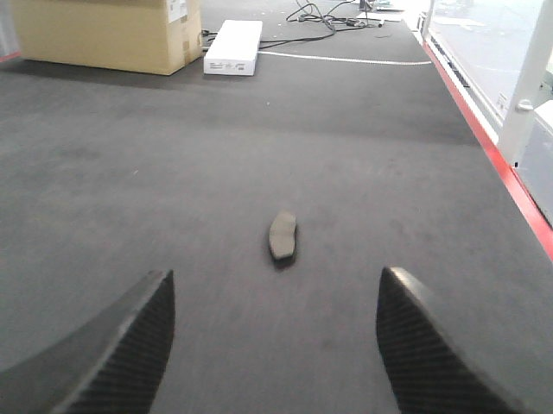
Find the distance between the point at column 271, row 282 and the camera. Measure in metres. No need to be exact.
0.50 metres
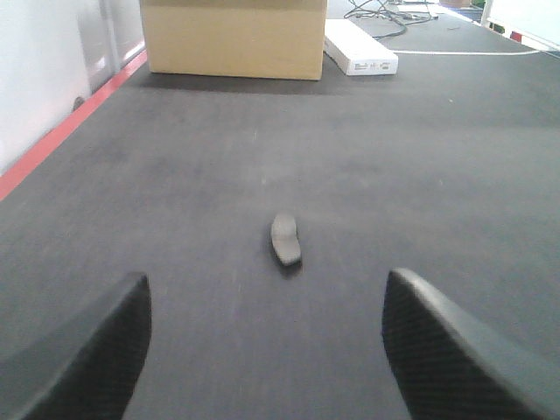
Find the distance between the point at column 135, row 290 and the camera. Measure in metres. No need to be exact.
0.11 metres
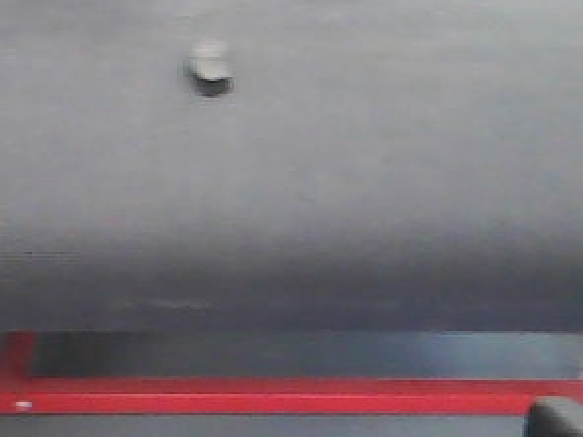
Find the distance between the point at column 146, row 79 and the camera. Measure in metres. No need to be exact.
0.87 metres
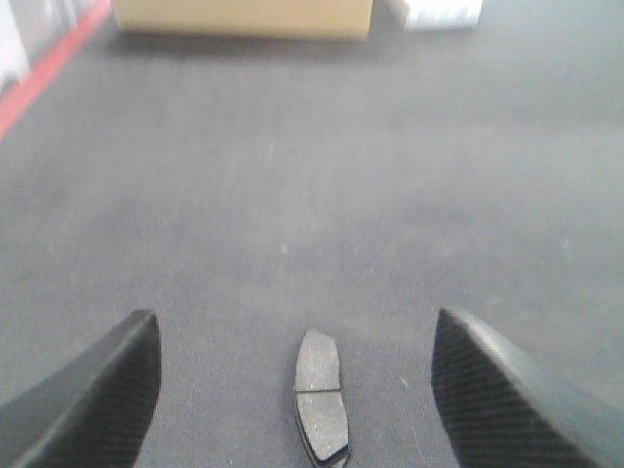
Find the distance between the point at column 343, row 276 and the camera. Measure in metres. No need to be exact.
0.47 metres
